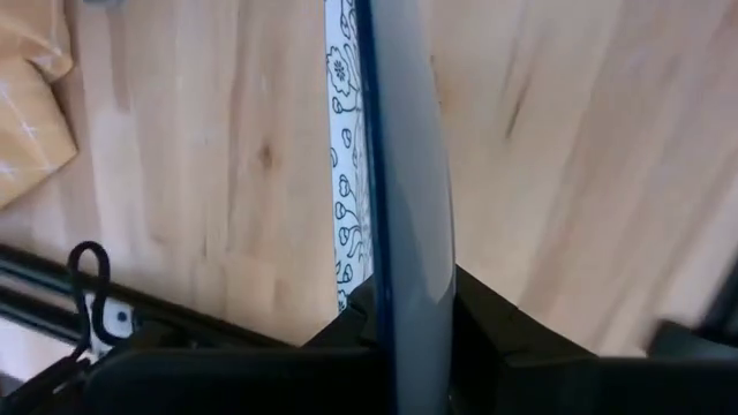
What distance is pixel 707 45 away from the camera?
176mm

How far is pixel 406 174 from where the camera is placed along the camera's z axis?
2.50 inches

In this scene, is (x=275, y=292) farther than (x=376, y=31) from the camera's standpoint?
Yes

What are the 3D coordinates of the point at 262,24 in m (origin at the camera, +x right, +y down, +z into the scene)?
(-0.069, -0.117, 0.232)

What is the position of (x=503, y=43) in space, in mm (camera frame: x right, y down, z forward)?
(71, -90, 199)

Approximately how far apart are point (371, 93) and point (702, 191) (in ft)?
0.72

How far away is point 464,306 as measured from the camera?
0.07 meters

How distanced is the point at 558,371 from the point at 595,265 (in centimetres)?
21.3

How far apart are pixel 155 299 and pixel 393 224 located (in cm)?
33.8

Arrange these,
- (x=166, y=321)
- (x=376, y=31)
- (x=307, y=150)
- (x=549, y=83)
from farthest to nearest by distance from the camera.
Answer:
(x=166, y=321) → (x=307, y=150) → (x=549, y=83) → (x=376, y=31)

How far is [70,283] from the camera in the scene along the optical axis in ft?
1.09

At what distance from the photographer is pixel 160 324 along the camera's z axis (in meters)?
0.31

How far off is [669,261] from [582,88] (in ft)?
0.36

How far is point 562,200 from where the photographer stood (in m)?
0.21

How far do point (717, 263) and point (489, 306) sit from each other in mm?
210

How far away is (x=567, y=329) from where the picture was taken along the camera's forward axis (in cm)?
23.8

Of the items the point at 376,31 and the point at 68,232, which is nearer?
the point at 376,31

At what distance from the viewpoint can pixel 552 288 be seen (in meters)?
0.23

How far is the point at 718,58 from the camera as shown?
17.6 cm

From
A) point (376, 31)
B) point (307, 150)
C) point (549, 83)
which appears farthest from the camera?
point (307, 150)

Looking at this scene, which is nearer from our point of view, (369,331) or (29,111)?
(369,331)

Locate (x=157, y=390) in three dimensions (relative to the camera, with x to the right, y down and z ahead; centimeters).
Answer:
(-2.1, 1.7, 3.6)

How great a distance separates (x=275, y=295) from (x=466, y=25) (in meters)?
0.23
